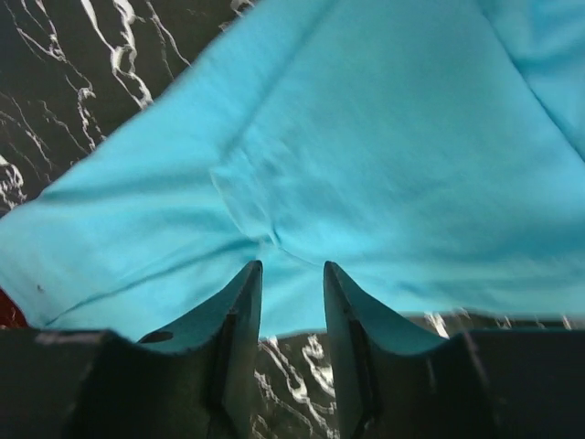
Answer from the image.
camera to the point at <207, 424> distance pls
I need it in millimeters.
roughly 63 millimeters
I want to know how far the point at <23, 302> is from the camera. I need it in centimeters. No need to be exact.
roughly 44 centimeters
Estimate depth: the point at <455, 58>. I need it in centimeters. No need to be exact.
roughly 17 centimeters
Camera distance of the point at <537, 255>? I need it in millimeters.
roughly 194 millimeters
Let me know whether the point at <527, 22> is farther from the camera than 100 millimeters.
yes
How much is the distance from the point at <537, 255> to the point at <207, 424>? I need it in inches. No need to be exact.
roughly 8 inches
